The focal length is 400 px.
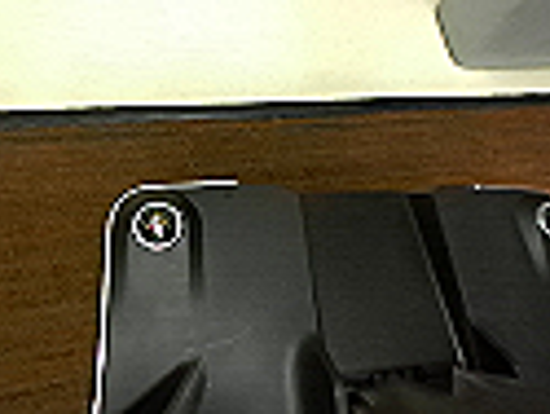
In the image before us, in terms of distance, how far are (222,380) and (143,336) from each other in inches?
3.66

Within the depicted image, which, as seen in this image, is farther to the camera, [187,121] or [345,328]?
[187,121]

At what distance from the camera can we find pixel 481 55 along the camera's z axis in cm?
92.7

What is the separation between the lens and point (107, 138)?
2.425 feet

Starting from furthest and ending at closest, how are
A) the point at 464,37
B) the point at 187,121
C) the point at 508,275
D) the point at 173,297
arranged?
the point at 464,37
the point at 187,121
the point at 508,275
the point at 173,297

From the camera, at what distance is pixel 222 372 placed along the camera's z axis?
409 millimetres

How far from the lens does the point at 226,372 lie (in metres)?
0.410

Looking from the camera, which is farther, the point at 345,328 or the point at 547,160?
the point at 547,160

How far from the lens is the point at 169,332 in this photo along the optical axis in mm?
415

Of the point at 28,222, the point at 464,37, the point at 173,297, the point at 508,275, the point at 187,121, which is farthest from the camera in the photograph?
the point at 464,37

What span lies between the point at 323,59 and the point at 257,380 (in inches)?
27.66

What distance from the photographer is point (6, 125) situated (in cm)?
69.8

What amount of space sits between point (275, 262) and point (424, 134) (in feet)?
1.955

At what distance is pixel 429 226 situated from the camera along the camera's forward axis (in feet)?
1.821

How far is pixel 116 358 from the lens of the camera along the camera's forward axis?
0.397 m

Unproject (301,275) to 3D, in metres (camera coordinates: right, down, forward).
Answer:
(0.030, 0.079, 0.465)

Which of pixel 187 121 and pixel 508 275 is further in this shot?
pixel 187 121

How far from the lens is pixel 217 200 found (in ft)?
1.571

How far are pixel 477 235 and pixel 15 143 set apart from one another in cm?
76.4

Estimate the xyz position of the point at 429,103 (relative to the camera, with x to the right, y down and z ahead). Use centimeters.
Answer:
(35.2, -23.7, 92.7)

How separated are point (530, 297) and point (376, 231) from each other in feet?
0.691

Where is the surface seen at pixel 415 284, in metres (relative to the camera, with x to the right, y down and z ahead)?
(0.184, 0.101, 0.529)

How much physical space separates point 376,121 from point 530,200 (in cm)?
38.2
